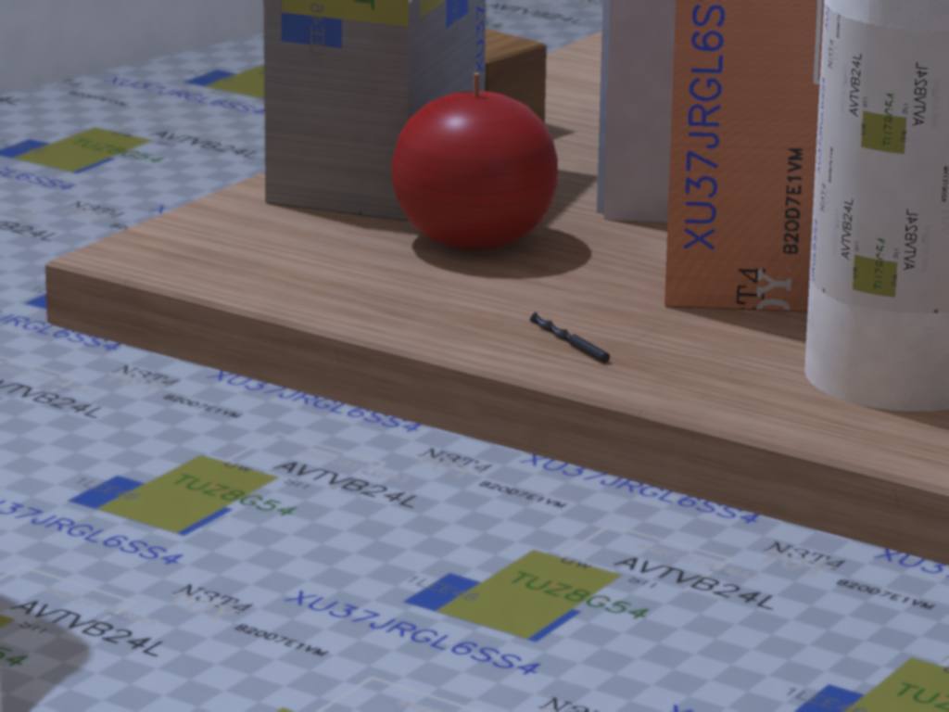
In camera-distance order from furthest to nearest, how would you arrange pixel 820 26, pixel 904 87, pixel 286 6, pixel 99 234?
pixel 99 234 → pixel 286 6 → pixel 820 26 → pixel 904 87

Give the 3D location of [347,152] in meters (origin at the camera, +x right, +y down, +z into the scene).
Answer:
(-0.056, -0.090, 1.471)

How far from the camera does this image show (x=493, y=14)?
15.098 feet

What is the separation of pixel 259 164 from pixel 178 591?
1.19 m

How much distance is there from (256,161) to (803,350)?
2677 millimetres

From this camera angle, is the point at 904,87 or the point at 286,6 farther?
the point at 286,6

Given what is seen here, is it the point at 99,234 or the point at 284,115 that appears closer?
the point at 284,115

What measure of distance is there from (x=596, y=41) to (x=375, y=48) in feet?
1.05

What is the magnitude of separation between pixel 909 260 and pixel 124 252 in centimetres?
36.1

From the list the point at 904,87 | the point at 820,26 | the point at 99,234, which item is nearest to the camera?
the point at 904,87

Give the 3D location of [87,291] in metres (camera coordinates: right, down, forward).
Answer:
(-0.164, -0.027, 1.411)

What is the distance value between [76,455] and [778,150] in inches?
73.00

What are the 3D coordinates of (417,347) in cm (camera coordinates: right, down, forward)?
(-2.3, -0.4, 133.0)

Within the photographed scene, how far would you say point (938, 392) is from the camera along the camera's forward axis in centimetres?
127.2

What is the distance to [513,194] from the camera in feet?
4.62

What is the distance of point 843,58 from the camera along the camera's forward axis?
1241mm

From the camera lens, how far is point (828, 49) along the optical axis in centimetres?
125.2

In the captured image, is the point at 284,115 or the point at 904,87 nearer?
the point at 904,87

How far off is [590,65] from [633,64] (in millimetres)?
256

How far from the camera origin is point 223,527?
9.773 feet

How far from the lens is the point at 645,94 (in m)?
1.46

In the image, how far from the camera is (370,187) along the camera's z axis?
4.833 feet

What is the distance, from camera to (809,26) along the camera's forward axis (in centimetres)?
132.9
